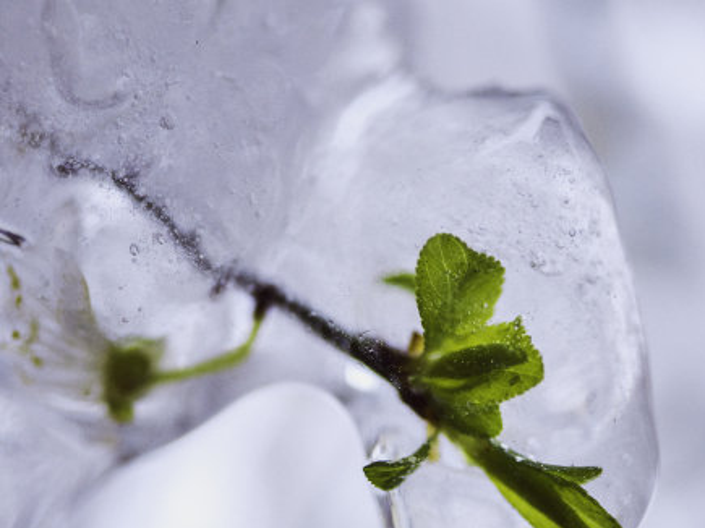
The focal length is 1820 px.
How far is the dark branch near (264, 290) from me, looking through this camera?

15 centimeters

